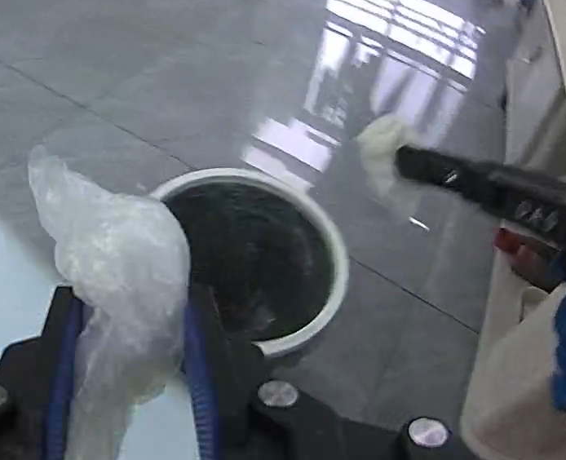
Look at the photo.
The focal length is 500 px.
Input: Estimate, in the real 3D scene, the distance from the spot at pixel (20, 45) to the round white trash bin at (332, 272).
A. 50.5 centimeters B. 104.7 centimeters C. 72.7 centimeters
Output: B. 104.7 centimeters
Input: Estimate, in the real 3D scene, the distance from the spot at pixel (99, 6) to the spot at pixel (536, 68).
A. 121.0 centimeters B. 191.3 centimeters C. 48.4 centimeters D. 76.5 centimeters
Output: A. 121.0 centimeters
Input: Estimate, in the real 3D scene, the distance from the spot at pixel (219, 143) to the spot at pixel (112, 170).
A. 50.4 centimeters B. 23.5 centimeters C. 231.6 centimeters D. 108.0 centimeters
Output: B. 23.5 centimeters
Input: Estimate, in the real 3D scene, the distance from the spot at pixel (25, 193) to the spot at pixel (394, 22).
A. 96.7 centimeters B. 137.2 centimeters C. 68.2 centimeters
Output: B. 137.2 centimeters
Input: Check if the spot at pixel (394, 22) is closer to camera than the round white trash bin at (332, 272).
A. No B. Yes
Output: A. No
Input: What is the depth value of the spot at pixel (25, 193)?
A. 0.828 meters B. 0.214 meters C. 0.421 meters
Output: A. 0.828 meters
